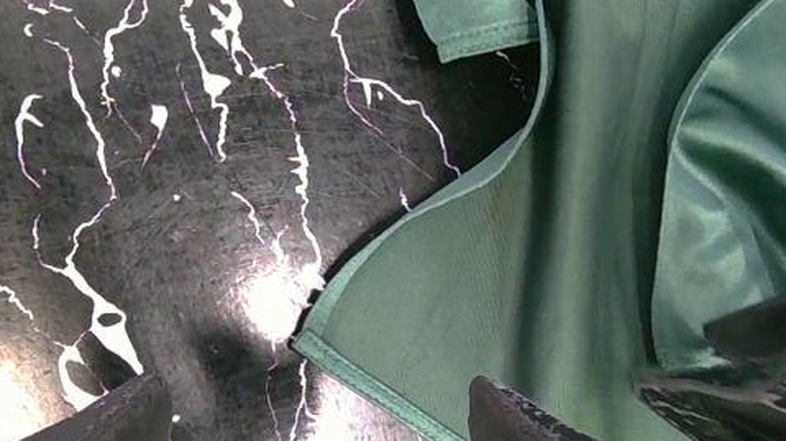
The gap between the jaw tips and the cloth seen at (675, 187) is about 0.190 m.
